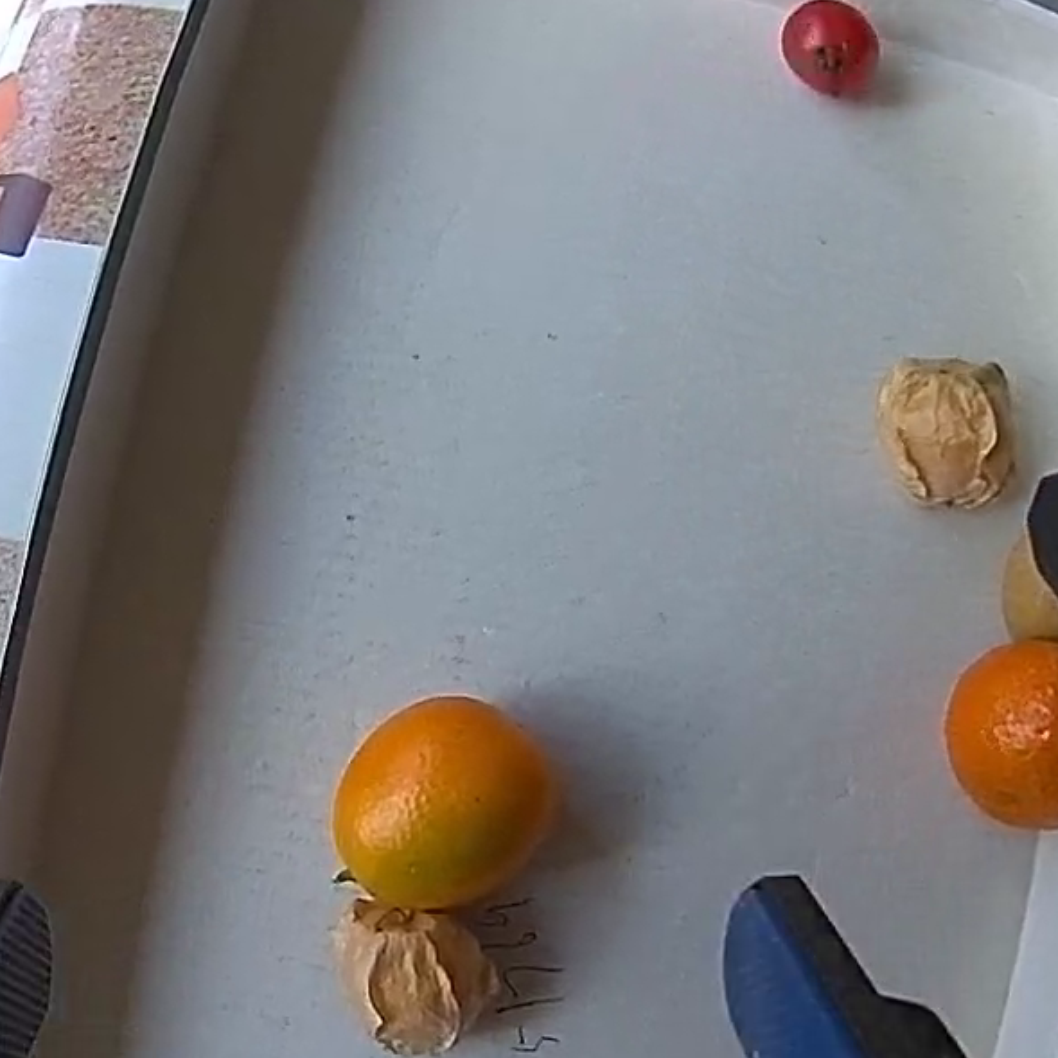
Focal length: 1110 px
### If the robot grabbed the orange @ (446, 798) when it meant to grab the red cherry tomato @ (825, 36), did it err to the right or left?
left

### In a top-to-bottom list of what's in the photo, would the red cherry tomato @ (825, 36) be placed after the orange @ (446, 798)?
no

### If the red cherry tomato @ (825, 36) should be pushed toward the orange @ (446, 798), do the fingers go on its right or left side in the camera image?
right

